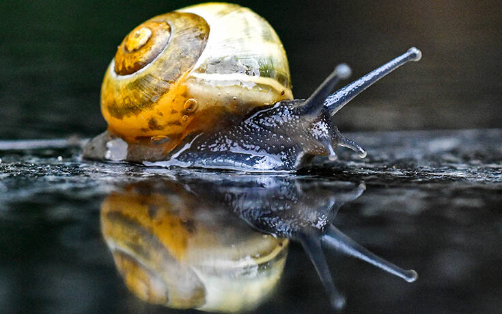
Next: overall length of the yellow and white shell at x=192, y=74.

19 millimetres.

Report the depth value at the yellow and white shell at x=192, y=74.

82 millimetres.

